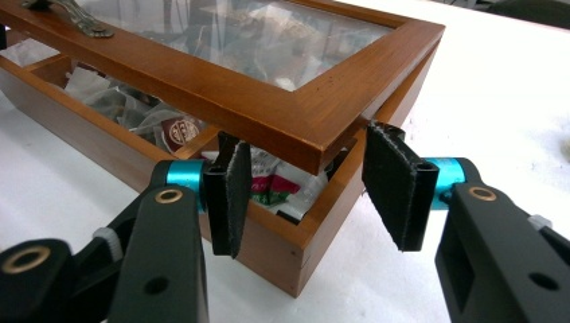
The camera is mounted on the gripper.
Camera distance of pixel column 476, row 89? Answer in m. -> 0.259 metres
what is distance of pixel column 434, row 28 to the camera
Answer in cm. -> 20.1 centimetres
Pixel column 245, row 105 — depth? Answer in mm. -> 91 millimetres
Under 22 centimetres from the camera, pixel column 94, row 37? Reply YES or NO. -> YES
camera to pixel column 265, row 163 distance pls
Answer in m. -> 0.125 metres
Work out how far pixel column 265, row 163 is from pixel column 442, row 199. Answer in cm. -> 6.9 centimetres
